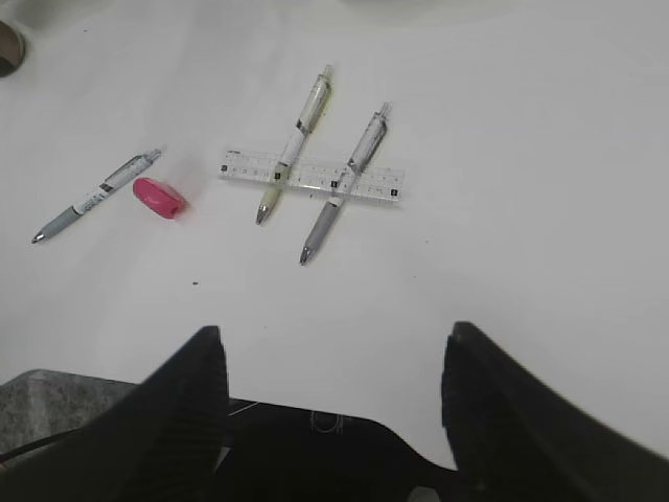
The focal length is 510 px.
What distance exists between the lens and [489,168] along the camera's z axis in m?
0.395

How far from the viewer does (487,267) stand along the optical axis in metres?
0.382

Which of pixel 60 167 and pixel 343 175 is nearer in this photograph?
pixel 343 175

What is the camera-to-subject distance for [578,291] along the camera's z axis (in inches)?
14.28

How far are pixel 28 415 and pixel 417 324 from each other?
4.471 ft

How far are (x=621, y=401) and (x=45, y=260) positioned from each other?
49.4cm

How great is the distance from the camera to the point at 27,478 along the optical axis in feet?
0.212

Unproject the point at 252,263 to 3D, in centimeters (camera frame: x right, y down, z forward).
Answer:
(-7.1, 2.7, 43.2)

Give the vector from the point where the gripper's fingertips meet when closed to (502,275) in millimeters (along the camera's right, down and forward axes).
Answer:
(123, 7, 257)

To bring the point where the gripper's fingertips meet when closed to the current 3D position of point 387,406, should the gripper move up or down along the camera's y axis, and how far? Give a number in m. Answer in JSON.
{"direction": "down", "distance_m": 0.105}

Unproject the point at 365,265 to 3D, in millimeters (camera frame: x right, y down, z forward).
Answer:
(23, 27, 407)

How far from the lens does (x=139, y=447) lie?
2.85 inches

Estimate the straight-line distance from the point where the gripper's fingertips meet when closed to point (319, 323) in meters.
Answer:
0.291

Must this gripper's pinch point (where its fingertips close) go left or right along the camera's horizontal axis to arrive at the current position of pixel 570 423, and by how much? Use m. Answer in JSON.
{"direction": "right", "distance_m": 0.036}

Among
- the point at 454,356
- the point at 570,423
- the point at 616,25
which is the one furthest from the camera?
the point at 616,25

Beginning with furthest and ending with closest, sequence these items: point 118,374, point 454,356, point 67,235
point 67,235, point 118,374, point 454,356

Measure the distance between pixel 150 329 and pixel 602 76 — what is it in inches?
16.36

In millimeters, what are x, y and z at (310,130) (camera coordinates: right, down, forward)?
(-22, -86, 440)

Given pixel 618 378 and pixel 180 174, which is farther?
pixel 180 174

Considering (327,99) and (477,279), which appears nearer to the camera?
(477,279)

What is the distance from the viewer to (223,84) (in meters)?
0.472

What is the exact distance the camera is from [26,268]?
19.40 inches

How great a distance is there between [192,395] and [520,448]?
0.182 ft

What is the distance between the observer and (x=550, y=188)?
14.97 inches

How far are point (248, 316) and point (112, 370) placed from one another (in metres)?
0.134

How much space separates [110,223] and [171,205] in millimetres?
82

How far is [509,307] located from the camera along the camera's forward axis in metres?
0.373
